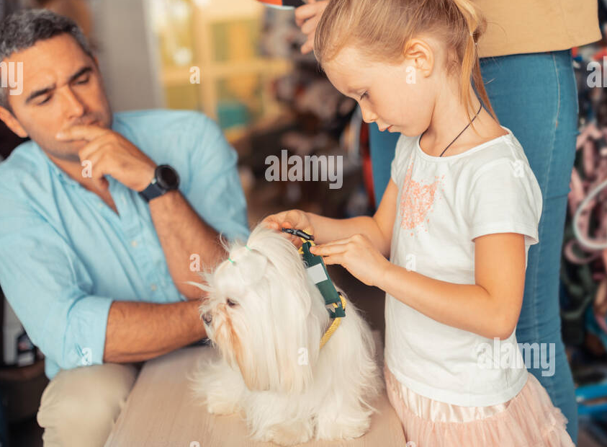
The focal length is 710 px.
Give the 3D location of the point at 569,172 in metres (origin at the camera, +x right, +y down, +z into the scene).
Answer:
(0.58, -0.11, 1.55)

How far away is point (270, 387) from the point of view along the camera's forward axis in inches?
52.7

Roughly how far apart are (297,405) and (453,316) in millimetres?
375

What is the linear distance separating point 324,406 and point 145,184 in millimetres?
774

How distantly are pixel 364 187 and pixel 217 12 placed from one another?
3.93m

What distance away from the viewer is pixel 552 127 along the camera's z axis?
1.51m

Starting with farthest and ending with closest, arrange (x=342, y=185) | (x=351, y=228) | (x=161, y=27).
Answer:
(x=161, y=27), (x=342, y=185), (x=351, y=228)

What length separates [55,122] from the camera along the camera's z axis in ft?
6.27

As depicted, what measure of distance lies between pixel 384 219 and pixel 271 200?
189 inches

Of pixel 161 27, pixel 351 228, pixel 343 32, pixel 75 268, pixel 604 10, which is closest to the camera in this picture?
pixel 343 32

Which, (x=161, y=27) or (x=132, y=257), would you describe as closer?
(x=132, y=257)

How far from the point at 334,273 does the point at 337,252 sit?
1.05 feet

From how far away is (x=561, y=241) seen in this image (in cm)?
160

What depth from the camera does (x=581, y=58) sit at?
3.02 m

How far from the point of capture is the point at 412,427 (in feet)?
4.58

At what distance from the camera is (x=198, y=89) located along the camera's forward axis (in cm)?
760

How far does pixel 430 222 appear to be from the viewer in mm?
1348

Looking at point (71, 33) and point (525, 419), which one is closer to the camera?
point (525, 419)

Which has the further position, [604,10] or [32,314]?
[604,10]

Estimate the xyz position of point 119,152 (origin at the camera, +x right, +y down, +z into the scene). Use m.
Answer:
(-0.47, -0.18, 1.81)

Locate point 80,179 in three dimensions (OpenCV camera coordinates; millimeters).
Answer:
(-635, -126, 2027)

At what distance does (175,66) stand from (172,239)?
18.5 feet

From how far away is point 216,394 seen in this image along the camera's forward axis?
4.95 feet
